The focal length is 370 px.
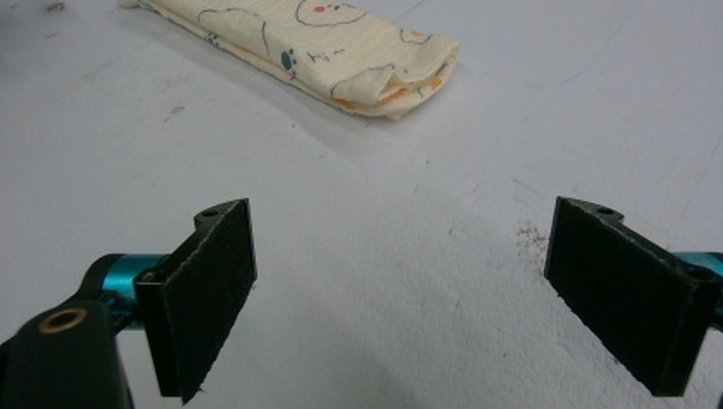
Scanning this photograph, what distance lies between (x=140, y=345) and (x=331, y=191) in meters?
0.105

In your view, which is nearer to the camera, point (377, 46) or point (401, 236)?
point (401, 236)

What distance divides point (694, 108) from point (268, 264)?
9.01 inches

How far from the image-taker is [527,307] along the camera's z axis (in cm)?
14.3

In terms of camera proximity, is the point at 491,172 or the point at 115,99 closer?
the point at 491,172

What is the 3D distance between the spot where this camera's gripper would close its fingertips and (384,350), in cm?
5.6

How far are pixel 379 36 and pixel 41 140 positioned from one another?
8.91 inches

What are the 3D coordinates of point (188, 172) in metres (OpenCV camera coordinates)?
(-0.096, -0.017, 0.205)

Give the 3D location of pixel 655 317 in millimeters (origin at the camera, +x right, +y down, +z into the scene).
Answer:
(55, 21, 68)

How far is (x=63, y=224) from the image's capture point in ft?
0.639

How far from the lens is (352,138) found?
0.675 ft

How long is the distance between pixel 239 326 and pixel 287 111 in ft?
0.424

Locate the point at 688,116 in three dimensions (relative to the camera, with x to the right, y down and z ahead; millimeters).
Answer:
(167, -45, 188)

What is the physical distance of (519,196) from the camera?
172mm

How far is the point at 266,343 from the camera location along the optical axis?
0.147 m

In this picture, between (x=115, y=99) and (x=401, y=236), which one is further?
(x=115, y=99)

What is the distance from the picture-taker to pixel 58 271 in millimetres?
178

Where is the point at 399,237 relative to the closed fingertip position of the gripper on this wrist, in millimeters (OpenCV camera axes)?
(9, 9, 55)

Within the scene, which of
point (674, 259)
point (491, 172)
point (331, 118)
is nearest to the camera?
point (674, 259)

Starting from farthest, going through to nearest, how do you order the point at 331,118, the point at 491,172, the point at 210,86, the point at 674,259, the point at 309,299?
the point at 210,86 → the point at 331,118 → the point at 491,172 → the point at 309,299 → the point at 674,259

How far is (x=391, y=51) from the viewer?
8.65 inches

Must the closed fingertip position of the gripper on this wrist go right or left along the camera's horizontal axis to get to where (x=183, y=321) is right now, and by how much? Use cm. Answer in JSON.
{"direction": "left", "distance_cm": 4.1}

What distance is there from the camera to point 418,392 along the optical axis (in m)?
0.130

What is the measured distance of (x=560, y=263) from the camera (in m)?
0.096

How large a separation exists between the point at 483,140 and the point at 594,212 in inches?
4.51

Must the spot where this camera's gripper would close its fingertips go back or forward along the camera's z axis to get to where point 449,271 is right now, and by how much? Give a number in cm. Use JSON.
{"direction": "forward", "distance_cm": 4.2}

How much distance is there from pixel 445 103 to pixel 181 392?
192 millimetres
